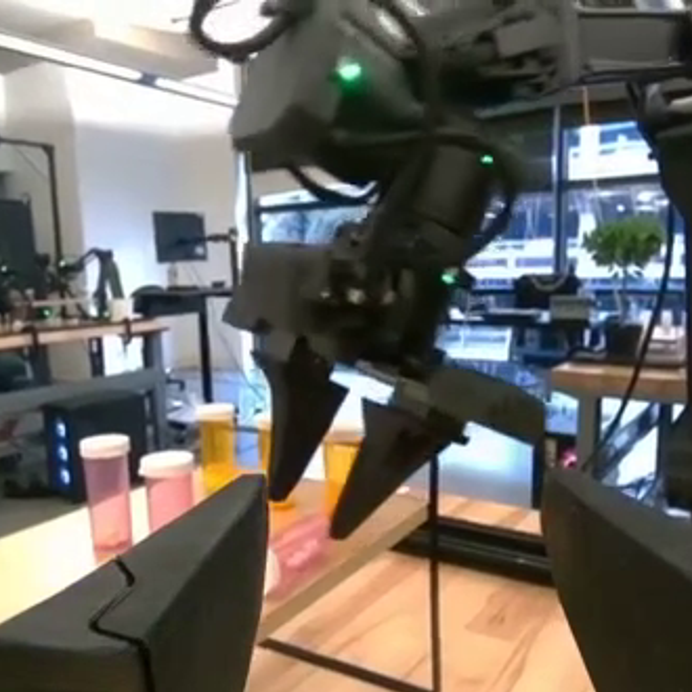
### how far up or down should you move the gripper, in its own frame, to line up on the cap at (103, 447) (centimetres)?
10.7 cm down

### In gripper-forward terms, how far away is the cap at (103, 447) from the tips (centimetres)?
24.6 cm

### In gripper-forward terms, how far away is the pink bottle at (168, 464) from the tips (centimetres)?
21.0 cm

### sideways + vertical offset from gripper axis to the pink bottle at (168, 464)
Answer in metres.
0.097 m left; 0.099 m down

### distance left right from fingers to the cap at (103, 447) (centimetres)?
14.3 cm left

